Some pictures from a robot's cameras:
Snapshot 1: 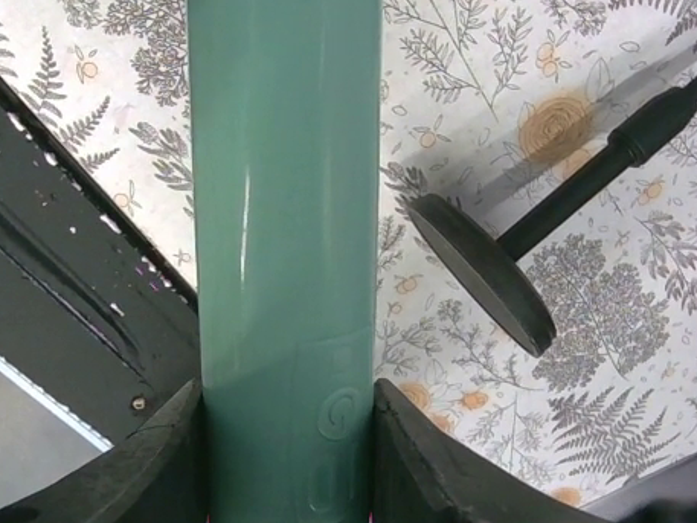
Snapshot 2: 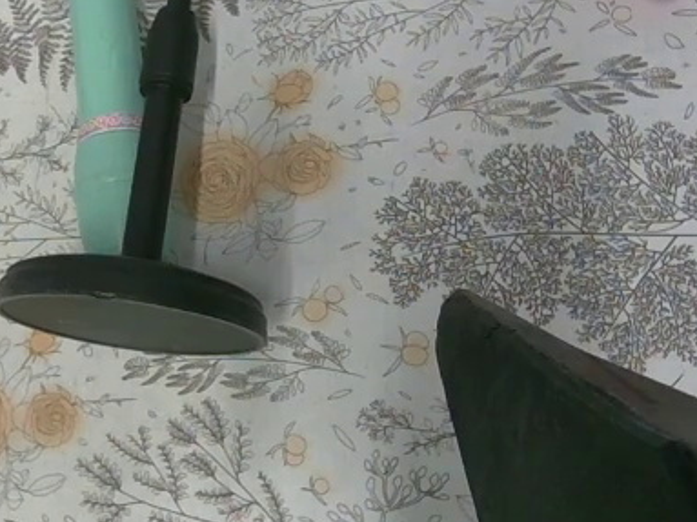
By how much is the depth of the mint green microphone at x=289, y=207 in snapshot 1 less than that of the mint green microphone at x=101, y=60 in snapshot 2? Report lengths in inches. 9.8 inches
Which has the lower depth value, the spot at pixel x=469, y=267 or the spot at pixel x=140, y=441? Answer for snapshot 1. The spot at pixel x=140, y=441
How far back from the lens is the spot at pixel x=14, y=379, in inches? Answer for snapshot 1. About 16.2 inches
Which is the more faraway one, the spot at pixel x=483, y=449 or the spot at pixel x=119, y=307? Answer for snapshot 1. The spot at pixel x=483, y=449
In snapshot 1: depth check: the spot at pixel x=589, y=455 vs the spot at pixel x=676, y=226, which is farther The spot at pixel x=589, y=455
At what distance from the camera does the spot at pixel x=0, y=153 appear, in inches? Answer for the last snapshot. About 15.4 inches
